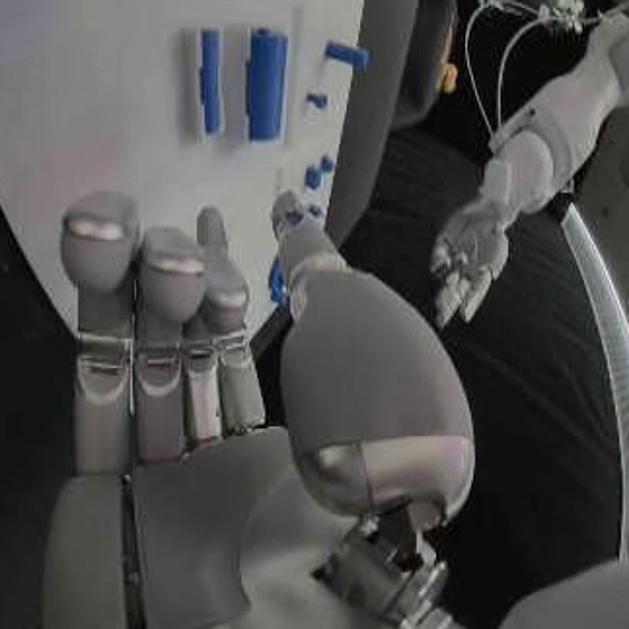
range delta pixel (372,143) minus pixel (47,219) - 49.3 cm
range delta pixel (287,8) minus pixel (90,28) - 9.1 cm
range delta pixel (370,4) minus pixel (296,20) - 9.9 cm
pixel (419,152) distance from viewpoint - 215.5 cm
